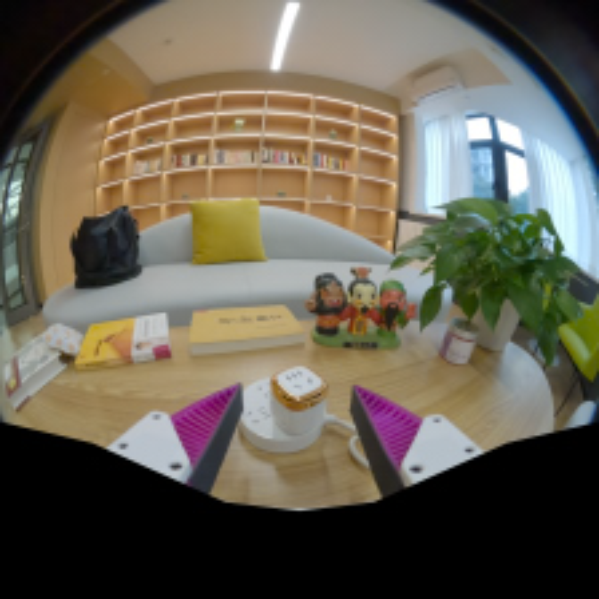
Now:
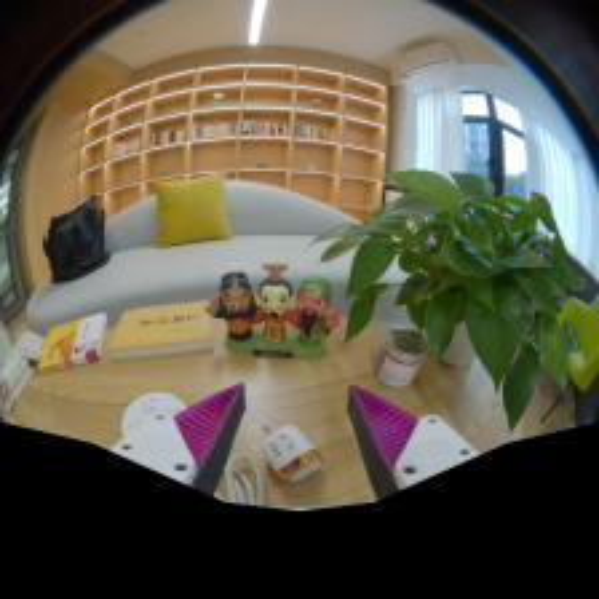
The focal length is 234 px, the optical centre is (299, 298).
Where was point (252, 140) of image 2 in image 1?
[273, 169]
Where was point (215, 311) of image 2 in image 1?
[314, 306]
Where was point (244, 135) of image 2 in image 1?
[265, 163]
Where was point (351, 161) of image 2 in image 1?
[365, 191]
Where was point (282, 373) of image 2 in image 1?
[372, 359]
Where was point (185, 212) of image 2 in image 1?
[223, 232]
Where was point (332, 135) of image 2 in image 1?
[348, 165]
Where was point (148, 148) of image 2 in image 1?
[169, 169]
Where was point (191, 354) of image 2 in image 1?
[282, 348]
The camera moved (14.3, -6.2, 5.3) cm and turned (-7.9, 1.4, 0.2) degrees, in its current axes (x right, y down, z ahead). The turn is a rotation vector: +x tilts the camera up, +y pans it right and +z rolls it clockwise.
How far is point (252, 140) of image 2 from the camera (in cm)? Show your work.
Same point in image 1: (273, 169)
Lens distortion: too large to triangulate
Depth ≈ 202.0 cm
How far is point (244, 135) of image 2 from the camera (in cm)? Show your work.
Same point in image 1: (265, 163)
Lens distortion: too large to triangulate
Depth ≈ 198.6 cm
